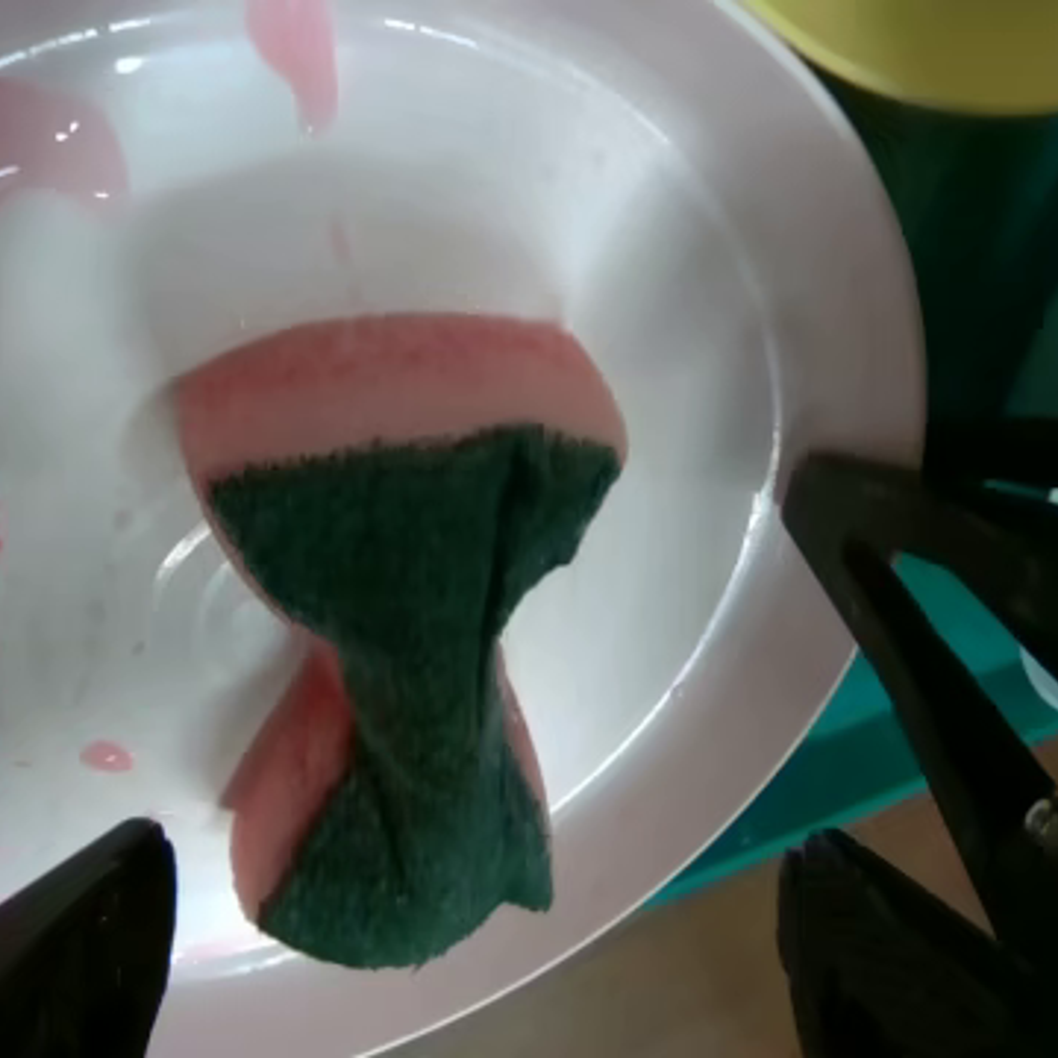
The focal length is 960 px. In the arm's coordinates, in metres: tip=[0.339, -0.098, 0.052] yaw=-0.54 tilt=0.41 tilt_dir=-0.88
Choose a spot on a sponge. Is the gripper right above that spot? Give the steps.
Sponge: at (404, 442)
Spot straight below the gripper: (395, 704)
Gap right in the picture ≈ 0.004 m
Gap up in the picture ≈ 0.033 m
Picture right, in the arm's axes = (cos(yaw), sin(yaw)) = (cos(-0.54), sin(-0.54)) = (0.858, -0.514)
Picture up, in the arm's axes = (-sin(yaw), cos(yaw)) = (0.514, 0.858)
Move = gap right × picture right + gap up × picture up = 0.004 × (0.858, -0.514) + 0.033 × (0.514, 0.858) = (0.020, 0.026) m
New position = tip + move = (0.339, -0.098) + (0.020, 0.026) = (0.359, -0.072) m
Distance to move = √(0.020² + 0.026²) = 0.033 m
Lined up (within 0.02 m)? 0.033 ≥ 0.02, so no
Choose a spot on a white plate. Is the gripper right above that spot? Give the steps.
White plate: at (586, 166)
Spot straight below the gripper: (395, 704)
Gap right in the picture ≈ 0.036 m
Gap up in the picture ≈ 0.053 m
Picture right, in the arm's axes = (cos(yaw), sin(yaw)) = (cos(-0.54), sin(-0.54)) = (0.858, -0.514)
Picture up, in the arm's axes = (-sin(yaw), cos(yaw)) = (0.514, 0.858)
Move = gap right × picture right + gap up × picture up = 0.036 × (0.858, -0.514) + 0.053 × (0.514, 0.858) = (0.058, 0.027) m
New position = tip + move = (0.339, -0.098) + (0.058, 0.027) = (0.397, -0.071) m
Distance to move = √(0.058² + 0.027²) = 0.064 m
Lined up (within 0.02 m)? 0.064 ≥ 0.02, so no
